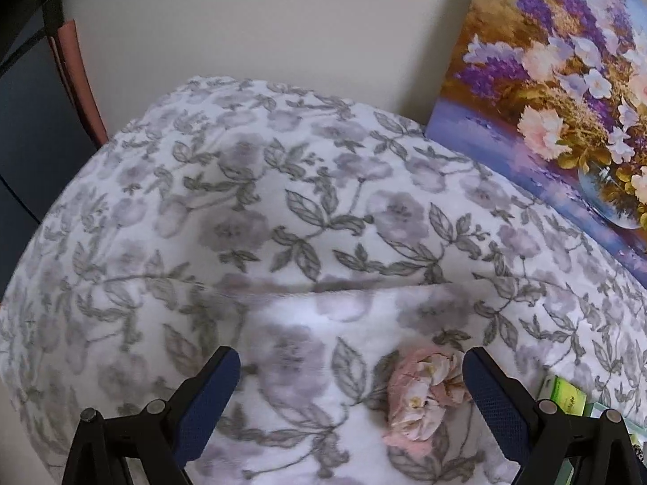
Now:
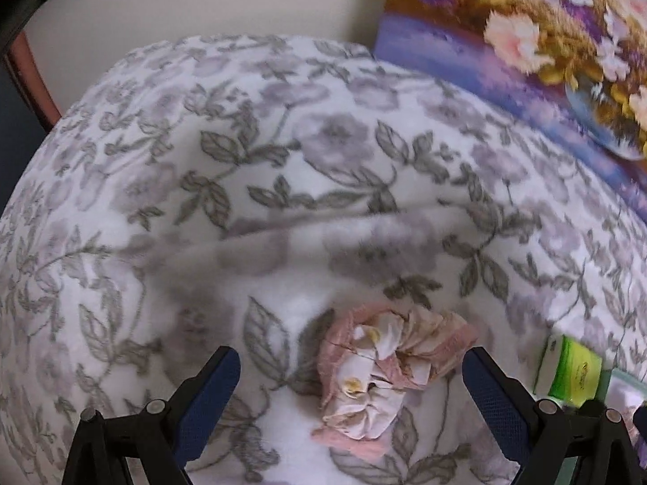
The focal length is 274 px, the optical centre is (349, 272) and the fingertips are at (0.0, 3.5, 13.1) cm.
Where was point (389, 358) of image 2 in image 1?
[439, 384]
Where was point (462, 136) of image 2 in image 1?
[492, 217]
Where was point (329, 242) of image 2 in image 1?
[399, 302]
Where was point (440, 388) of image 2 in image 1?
[466, 409]
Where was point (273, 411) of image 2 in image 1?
[350, 421]
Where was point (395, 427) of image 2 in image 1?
[435, 435]
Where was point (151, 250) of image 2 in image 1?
[248, 289]
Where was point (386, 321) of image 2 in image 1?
[438, 360]
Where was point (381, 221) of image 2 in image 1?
[435, 289]
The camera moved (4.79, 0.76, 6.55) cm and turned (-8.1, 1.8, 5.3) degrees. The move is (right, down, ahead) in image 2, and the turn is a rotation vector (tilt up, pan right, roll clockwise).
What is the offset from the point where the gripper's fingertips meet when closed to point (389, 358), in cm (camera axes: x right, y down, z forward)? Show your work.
Match in image 1: (439, 384)
Lens distortion: too large to triangulate
Estimated depth ≈ 13.3 cm
Right of the camera ≈ 2.0 cm
Down from the camera ≈ 4.4 cm
Offset = (right, down, depth) - fingertips = (2.0, 4.4, 13.3) - (0.0, 3.5, 13.1) = (2.0, 0.9, 0.2) cm
Between the fingers? maybe
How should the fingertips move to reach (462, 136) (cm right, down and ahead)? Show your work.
Match in image 1: (492, 217)
Lens distortion: too large to triangulate
Estimated depth ≈ 22.4 cm
Right of the camera ≈ 10.9 cm
Down from the camera ≈ -13.0 cm
Offset = (right, down, depth) - fingertips = (10.9, -13.0, 22.4) - (0.0, 3.5, 13.1) = (10.9, -16.5, 9.3) cm
Between the fingers? no
